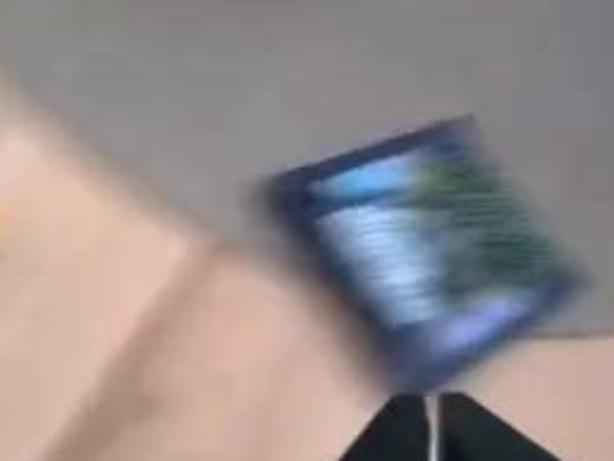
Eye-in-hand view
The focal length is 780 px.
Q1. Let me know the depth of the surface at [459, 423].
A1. approximately 9.1 cm

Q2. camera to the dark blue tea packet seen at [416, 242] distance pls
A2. approximately 19.9 cm

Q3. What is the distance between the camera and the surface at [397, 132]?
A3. approximately 22.8 cm

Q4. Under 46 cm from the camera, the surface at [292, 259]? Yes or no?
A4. yes

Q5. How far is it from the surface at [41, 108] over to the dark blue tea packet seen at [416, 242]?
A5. approximately 9.4 cm

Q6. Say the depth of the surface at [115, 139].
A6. approximately 18.5 cm

